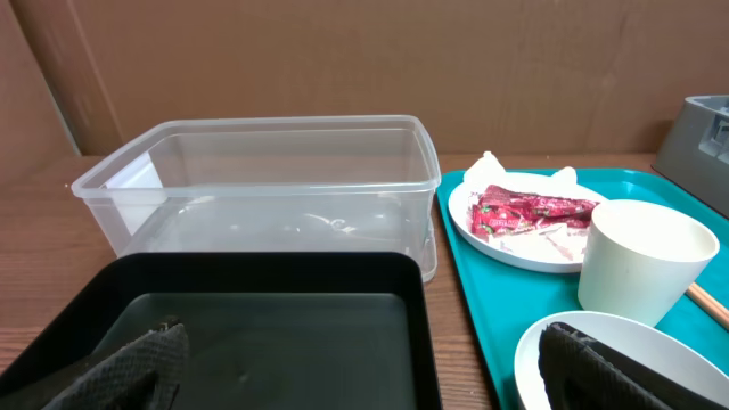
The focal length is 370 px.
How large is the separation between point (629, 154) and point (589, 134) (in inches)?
2.94

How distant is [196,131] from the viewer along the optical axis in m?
0.45

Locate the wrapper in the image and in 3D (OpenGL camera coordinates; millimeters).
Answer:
(531, 211), at (174, -5, -388)

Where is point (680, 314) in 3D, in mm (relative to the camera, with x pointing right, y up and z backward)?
(263, -91, -306)

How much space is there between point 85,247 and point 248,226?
0.24m

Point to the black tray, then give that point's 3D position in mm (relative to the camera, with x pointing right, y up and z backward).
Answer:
(251, 330), at (-94, -102, -302)

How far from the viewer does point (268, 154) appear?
46.3cm

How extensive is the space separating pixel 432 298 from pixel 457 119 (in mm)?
348

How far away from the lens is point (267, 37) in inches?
21.20

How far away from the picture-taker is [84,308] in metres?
0.29

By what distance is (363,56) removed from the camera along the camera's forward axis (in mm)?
546

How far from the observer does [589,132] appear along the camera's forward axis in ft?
1.93

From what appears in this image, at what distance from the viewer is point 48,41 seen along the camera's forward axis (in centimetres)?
56.6

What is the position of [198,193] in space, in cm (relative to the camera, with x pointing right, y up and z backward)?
(-13.6, 1.1, -30.0)

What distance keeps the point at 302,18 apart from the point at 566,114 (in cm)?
42.6

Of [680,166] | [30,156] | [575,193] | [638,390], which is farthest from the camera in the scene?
[30,156]

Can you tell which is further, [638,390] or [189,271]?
[189,271]

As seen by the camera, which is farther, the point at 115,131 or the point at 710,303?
the point at 115,131

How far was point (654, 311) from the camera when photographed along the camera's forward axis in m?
0.27
